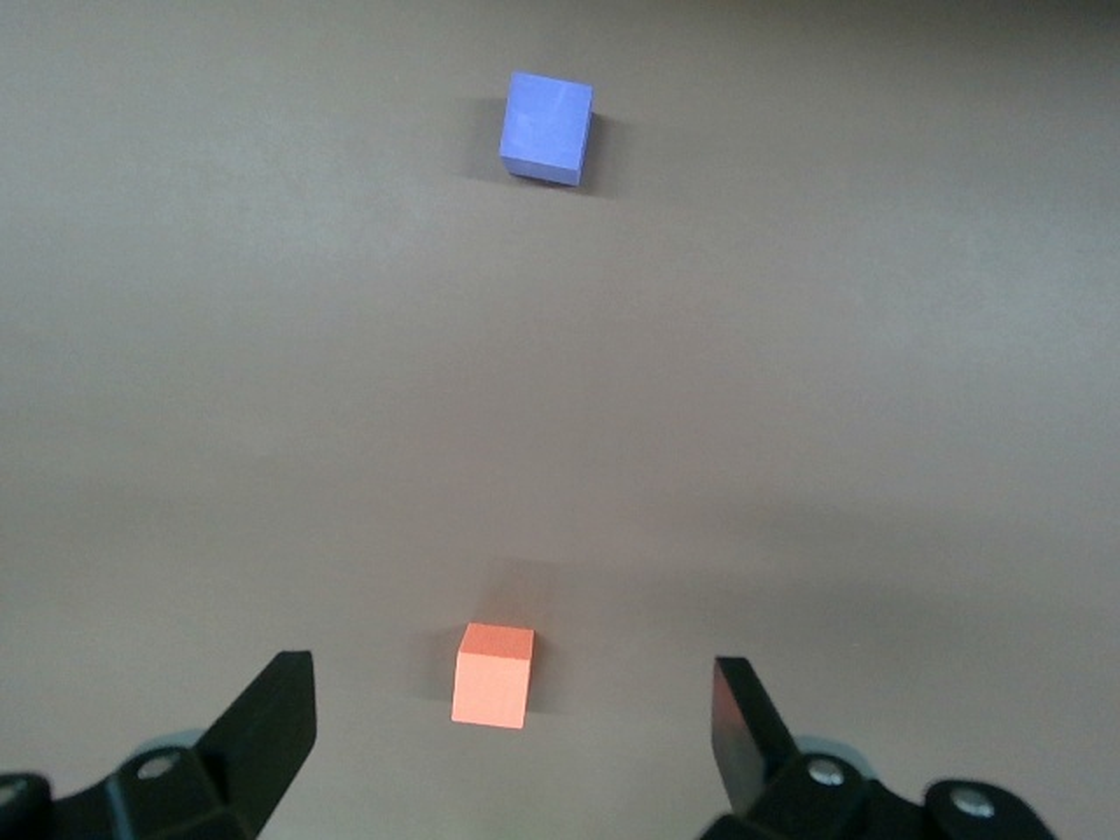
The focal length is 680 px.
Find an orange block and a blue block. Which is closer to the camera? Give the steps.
Orange block: at (492, 665), depth ≈ 56.3 cm
Blue block: at (546, 126), depth ≈ 49.6 cm
Compare the depths: 49.6 < 56.3
Answer: blue block
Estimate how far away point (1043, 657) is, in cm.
61.6
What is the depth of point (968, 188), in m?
0.551
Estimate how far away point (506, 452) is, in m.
0.591
